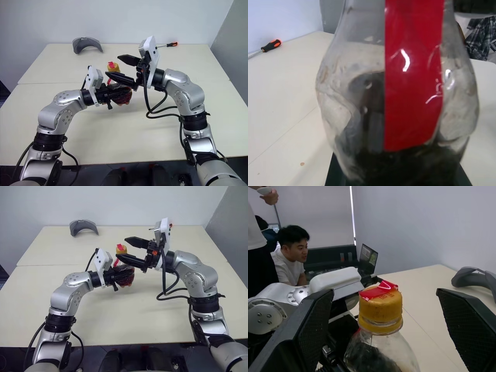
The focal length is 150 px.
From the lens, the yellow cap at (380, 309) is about 9 centimeters away.
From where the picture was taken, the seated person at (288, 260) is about 98 centimeters away.
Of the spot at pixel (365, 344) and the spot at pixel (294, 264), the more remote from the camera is the spot at pixel (294, 264).
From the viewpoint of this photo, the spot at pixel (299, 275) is 111 centimeters away.
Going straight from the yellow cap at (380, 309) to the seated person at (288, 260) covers 105 centimeters.
